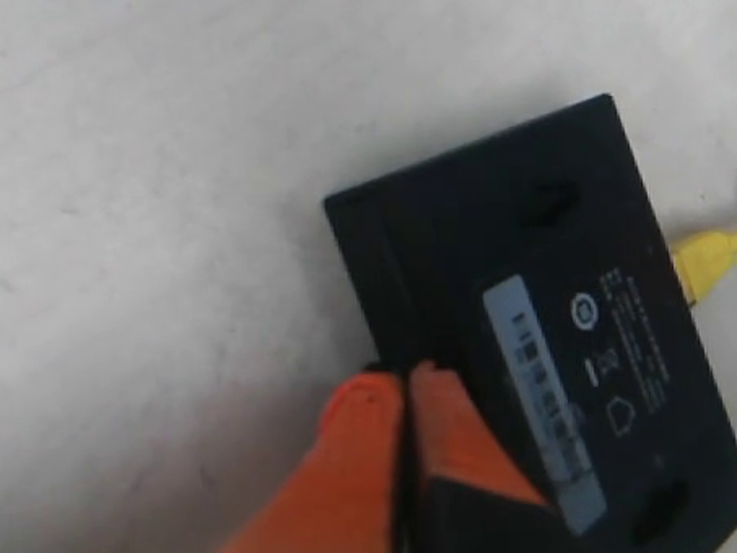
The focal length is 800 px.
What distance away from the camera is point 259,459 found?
0.12 metres

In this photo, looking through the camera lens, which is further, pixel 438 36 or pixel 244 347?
pixel 438 36

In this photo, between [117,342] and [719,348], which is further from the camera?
[719,348]

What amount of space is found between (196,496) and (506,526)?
0.06m

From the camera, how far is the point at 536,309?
0.418ft

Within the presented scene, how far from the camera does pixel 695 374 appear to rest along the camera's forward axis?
0.485 ft

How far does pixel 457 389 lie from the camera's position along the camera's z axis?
108 millimetres

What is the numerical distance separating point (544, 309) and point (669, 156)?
0.08 m

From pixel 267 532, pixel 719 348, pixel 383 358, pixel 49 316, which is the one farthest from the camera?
pixel 719 348

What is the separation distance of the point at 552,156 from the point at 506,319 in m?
0.03

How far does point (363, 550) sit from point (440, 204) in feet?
0.20

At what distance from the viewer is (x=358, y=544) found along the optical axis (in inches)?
2.90

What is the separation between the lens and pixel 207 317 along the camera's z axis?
0.397 feet

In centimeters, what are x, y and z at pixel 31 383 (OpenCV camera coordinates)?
(-4.3, 1.3, 10.7)

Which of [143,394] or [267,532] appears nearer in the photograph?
[267,532]

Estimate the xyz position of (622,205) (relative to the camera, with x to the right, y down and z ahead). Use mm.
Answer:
(46, -13, 143)

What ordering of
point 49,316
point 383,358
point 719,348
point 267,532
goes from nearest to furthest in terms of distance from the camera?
point 267,532 < point 49,316 < point 383,358 < point 719,348

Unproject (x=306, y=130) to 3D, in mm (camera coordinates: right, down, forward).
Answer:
(-10, -25, 134)

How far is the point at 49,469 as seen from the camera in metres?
0.11

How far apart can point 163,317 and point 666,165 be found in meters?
0.13

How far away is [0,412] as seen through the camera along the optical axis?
10.5cm

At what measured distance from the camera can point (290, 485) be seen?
8.4 cm

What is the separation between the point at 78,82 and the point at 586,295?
0.09 m
